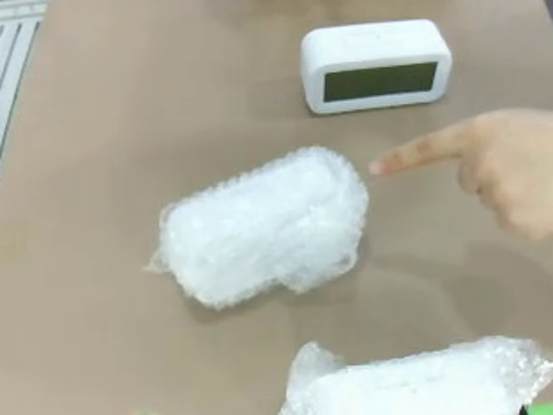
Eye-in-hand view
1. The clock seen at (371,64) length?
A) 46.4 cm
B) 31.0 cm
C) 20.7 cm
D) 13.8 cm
D)
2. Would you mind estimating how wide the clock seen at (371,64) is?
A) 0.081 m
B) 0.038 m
A)
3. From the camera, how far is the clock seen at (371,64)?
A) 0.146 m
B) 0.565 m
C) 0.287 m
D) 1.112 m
B)
